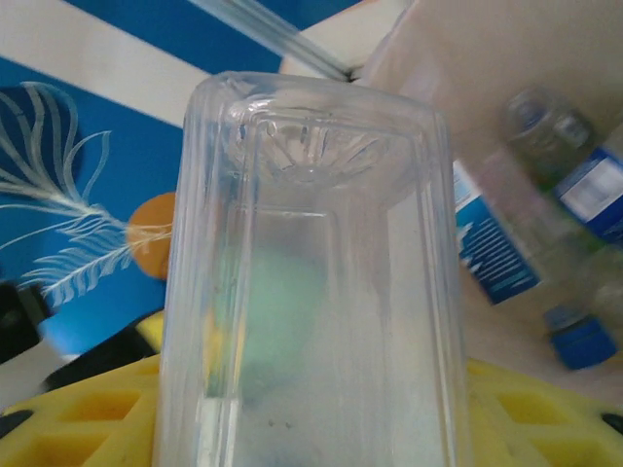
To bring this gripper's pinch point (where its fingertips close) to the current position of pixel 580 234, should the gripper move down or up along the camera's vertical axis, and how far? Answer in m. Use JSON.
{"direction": "up", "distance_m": 0.033}

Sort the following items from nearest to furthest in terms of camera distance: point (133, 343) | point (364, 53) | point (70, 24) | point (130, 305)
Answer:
point (133, 343) < point (70, 24) < point (130, 305) < point (364, 53)

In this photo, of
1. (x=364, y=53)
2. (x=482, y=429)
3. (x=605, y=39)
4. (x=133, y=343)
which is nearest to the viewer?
(x=482, y=429)

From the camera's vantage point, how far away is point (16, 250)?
55.3cm

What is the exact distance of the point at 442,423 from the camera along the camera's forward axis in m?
0.061

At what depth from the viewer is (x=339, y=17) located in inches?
25.33

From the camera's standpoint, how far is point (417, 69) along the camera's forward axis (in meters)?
0.259

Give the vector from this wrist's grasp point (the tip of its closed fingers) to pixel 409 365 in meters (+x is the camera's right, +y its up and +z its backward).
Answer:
(0.016, 0.010, 0.026)

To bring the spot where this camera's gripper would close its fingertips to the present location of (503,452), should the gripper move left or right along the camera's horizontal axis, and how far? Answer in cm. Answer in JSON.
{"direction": "right", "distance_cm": 2.7}

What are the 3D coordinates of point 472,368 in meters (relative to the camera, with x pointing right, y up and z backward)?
(0.034, -0.028, -0.080)

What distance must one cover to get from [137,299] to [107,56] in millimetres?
393

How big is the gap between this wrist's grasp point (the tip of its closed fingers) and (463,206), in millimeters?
187

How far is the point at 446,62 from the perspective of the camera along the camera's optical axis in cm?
26.4

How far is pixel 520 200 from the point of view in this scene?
246mm

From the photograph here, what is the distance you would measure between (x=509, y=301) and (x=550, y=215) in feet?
0.214

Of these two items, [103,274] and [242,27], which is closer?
[103,274]

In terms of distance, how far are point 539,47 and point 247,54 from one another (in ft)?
1.827

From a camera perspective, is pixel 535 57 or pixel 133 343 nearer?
pixel 133 343

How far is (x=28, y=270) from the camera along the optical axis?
0.565 metres

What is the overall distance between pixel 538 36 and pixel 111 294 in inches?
25.96

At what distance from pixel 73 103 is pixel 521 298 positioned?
0.631 m

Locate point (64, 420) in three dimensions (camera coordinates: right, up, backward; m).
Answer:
(-0.039, -0.030, -0.060)

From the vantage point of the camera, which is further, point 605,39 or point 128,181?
point 128,181

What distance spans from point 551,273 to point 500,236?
1.35 inches

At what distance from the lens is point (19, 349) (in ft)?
0.679

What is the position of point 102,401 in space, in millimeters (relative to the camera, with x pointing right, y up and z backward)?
(-36, -29, -66)

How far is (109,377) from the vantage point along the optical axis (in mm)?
73
